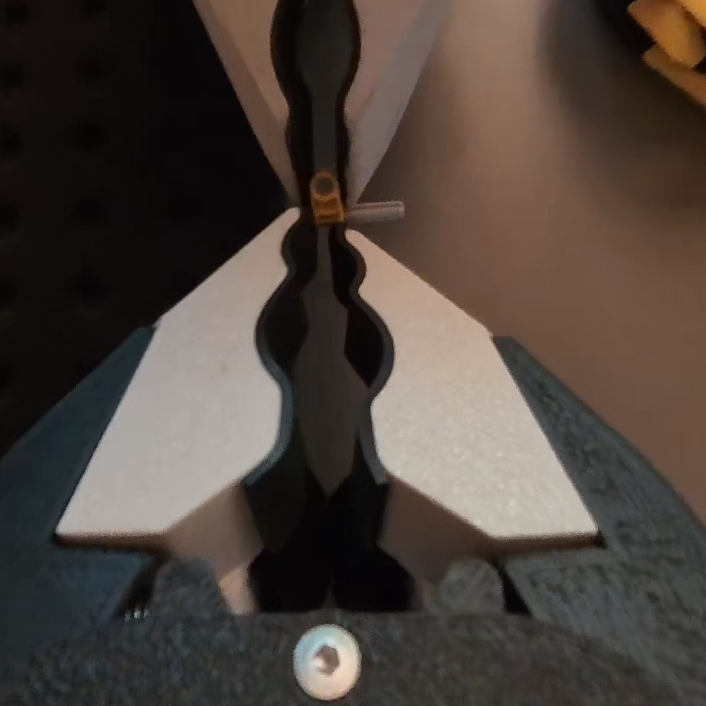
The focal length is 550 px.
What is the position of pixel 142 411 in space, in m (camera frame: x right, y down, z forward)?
(-0.031, 0.007, 0.081)

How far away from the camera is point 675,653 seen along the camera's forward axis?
59mm

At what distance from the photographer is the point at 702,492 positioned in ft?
0.492

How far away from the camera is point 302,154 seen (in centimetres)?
12.5

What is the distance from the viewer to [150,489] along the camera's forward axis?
0.234 feet

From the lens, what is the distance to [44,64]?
145 mm

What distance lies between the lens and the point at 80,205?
14.1 centimetres

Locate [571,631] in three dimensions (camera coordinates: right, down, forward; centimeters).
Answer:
(2.2, 2.7, 6.1)

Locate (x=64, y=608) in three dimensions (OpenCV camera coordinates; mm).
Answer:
(-30, 25, 61)

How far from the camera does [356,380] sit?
0.509 ft

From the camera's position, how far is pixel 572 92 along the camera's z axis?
0.161m

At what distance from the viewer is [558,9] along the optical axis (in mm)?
163
